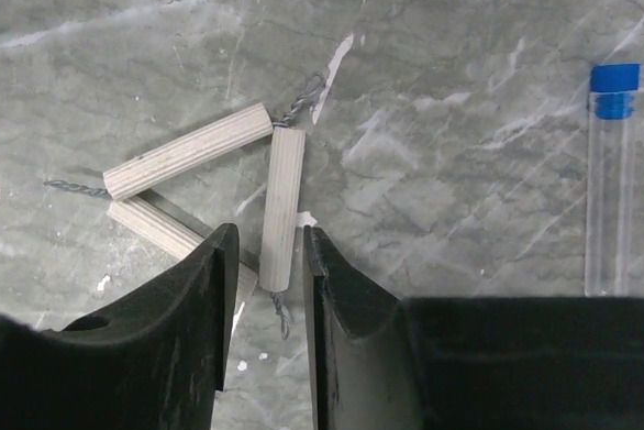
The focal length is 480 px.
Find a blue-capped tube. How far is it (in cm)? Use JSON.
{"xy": [614, 79], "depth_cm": 14.8}
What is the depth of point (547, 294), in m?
0.172
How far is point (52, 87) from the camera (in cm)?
15.6
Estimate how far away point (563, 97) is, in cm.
15.8
